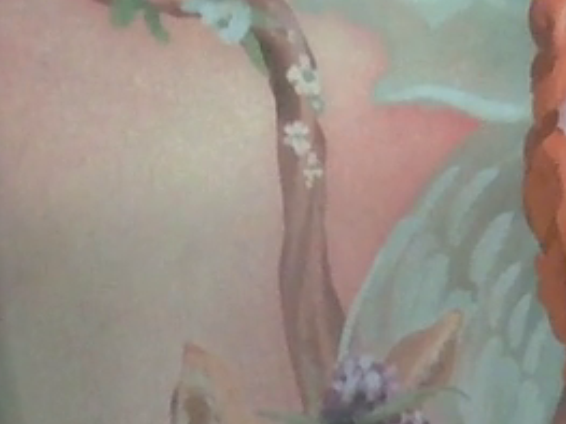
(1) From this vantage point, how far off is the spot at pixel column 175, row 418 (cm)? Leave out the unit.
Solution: 7.0
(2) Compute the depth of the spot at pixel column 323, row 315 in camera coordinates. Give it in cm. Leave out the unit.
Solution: 7.6
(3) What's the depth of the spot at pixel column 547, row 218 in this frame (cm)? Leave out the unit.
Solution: 8.9
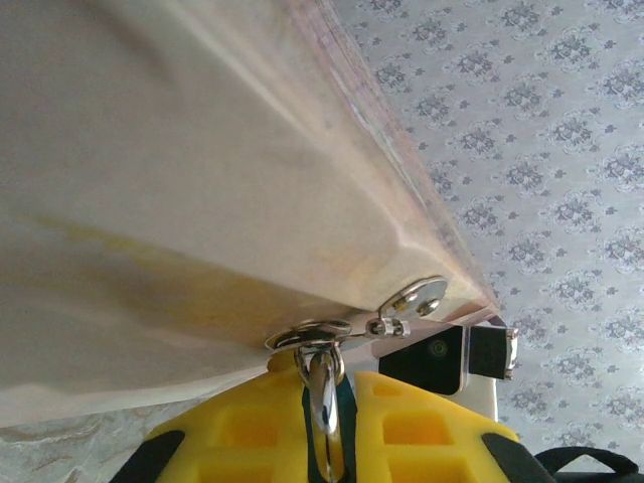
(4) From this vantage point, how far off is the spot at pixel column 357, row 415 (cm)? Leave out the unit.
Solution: 7.0
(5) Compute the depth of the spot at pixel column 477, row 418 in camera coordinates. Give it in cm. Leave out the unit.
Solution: 6.7
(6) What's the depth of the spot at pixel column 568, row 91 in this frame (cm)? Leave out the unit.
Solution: 56.6
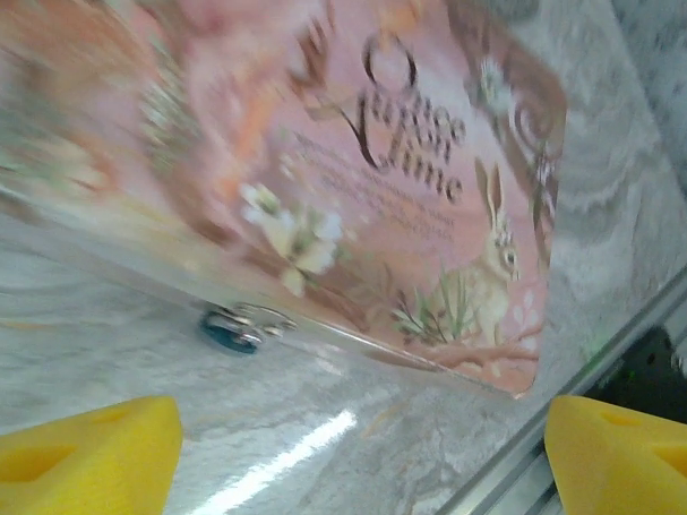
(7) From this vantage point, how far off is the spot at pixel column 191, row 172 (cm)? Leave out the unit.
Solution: 13.1
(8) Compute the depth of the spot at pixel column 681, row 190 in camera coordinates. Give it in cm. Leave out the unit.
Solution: 53.8
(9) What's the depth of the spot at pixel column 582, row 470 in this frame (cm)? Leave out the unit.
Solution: 7.8
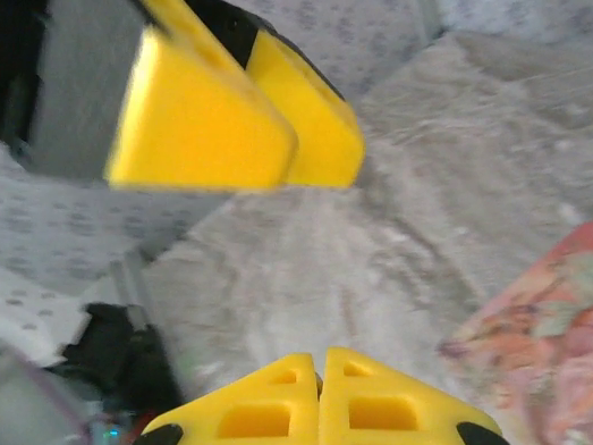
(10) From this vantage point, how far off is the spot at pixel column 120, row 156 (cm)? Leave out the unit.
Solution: 9.7
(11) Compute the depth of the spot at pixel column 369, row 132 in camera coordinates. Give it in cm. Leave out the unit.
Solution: 72.6
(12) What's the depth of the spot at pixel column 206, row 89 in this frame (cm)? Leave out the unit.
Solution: 9.3
